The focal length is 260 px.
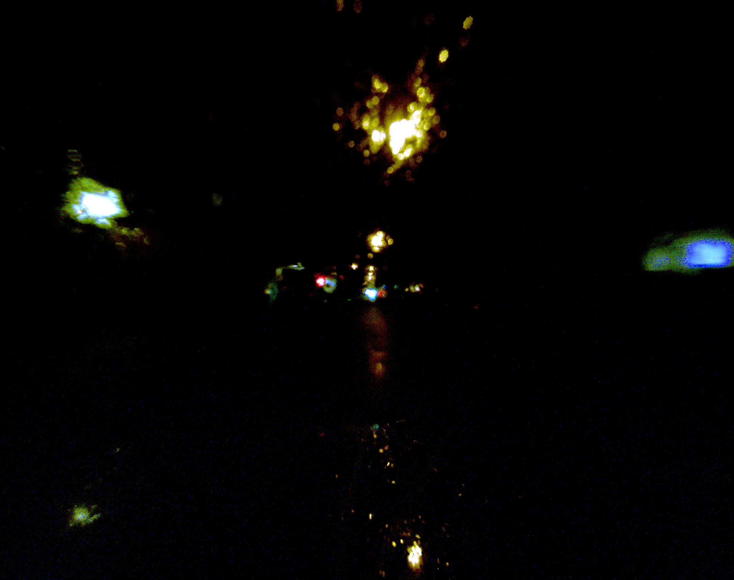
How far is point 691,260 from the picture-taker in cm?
790

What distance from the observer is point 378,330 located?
10666mm

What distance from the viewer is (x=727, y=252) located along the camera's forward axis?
7091 mm

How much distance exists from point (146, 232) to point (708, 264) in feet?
89.1

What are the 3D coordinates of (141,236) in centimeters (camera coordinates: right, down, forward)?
(-1547, -385, 1755)

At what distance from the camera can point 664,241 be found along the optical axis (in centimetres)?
824

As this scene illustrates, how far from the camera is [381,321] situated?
44.8 feet

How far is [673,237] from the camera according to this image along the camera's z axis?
7691 millimetres

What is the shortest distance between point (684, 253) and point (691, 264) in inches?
15.7

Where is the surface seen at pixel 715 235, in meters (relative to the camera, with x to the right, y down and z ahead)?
(9.32, -1.53, 6.91)

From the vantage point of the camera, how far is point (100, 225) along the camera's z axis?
887 inches

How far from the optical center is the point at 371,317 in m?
15.6

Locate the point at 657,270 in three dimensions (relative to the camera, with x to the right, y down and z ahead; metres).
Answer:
(9.43, -0.72, 8.42)

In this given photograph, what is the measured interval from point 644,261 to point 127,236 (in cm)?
2720

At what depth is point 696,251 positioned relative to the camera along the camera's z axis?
7.77 meters
